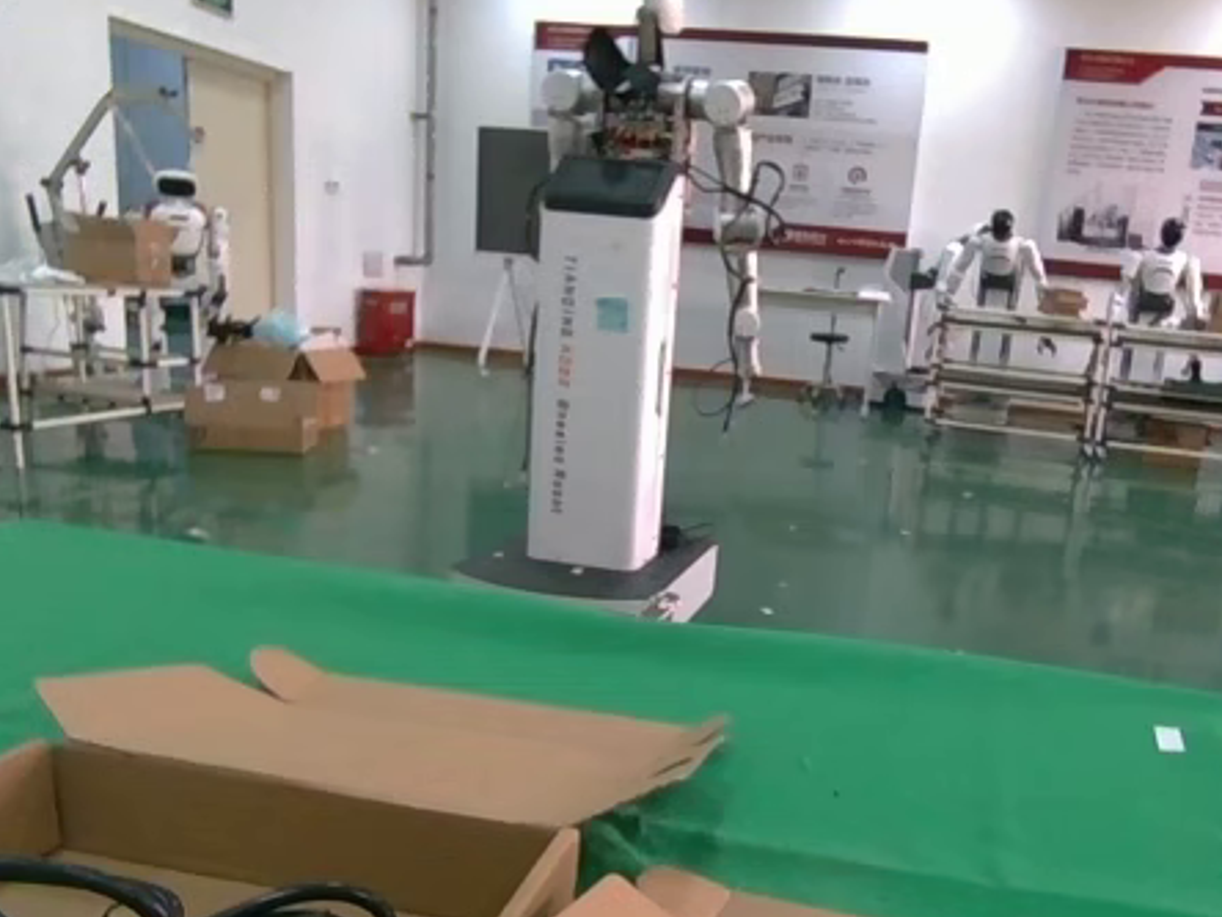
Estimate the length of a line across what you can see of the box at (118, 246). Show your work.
Real size ≈ 28.8 cm
Opposite edges: (117, 284), (120, 218)
Size in the image = sqrt((120 - 117)^2 + (284 - 218)^2) = 66 px
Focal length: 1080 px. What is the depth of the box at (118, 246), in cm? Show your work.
Depth = focal length * real size / size in the image = 1080 * 28.8 / 66 = 471.3 cm
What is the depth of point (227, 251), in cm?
574.5
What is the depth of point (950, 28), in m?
6.121
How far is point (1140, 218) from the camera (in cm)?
615.4
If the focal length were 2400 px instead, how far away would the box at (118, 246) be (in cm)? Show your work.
Depth = focal length * real size / size in the image = 2400 * 28.8 / 66 = 1047.3 cm
